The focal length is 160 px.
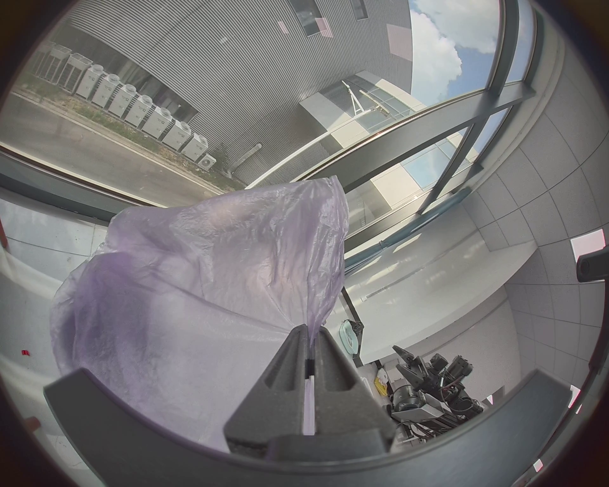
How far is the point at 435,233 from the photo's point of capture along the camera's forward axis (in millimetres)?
2520

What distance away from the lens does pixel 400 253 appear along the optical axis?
106.56 inches

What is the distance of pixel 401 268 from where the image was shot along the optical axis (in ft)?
8.737

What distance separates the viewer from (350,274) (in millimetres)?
2939

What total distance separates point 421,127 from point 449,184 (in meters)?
1.945

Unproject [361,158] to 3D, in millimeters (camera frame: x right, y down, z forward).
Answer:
(249, -373, 655)

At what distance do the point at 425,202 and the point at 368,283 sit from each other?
1683mm

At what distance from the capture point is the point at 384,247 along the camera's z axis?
2.614 m

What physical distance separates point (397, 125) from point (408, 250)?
2.585 m

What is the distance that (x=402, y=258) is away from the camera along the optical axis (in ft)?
8.788

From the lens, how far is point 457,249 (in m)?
2.318

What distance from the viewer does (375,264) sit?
2859 mm

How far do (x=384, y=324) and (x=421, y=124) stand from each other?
2.855 m

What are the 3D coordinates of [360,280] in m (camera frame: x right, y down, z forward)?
(1.030, 0.683, 2.920)

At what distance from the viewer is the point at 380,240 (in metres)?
2.674

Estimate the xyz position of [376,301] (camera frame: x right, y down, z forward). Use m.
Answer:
(1.283, 1.022, 2.717)

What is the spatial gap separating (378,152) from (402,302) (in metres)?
2.708

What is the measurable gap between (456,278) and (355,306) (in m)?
1.876
